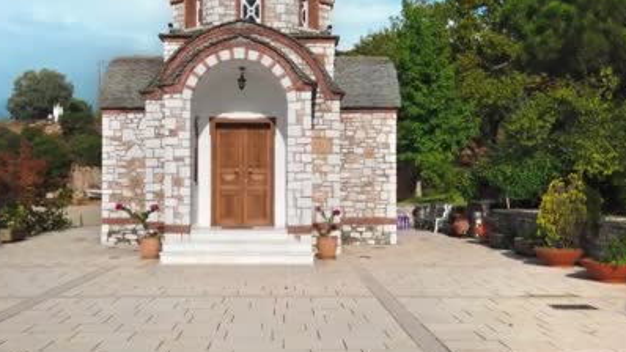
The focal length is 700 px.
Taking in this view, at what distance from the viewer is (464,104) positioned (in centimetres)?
3739

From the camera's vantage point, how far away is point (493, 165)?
21.2m

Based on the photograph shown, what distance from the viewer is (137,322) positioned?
27.5ft

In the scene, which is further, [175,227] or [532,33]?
[532,33]

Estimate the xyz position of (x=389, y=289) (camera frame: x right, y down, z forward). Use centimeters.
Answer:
(121, 182, 1131)

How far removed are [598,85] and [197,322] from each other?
2432 centimetres

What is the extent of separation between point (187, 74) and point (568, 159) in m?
10.2

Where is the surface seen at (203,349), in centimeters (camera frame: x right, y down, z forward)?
(-109, 173, 699)

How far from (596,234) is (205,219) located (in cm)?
879

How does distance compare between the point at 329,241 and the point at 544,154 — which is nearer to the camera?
the point at 329,241

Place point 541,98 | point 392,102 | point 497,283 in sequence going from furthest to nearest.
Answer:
point 541,98 → point 392,102 → point 497,283

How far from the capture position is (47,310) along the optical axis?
922 centimetres

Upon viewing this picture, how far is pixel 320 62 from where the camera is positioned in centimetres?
1896

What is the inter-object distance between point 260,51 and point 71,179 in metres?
33.8

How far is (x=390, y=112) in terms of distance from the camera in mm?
18998

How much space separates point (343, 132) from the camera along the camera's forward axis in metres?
19.0

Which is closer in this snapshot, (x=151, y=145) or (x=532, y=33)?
(x=151, y=145)

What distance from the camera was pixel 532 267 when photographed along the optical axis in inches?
567

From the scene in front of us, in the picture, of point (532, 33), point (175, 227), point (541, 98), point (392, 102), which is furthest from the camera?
point (532, 33)

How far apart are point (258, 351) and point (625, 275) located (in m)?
7.72

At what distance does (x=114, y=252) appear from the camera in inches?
669

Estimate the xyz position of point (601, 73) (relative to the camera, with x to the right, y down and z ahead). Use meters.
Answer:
(10.99, -3.94, 27.16)

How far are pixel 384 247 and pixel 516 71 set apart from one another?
793 inches
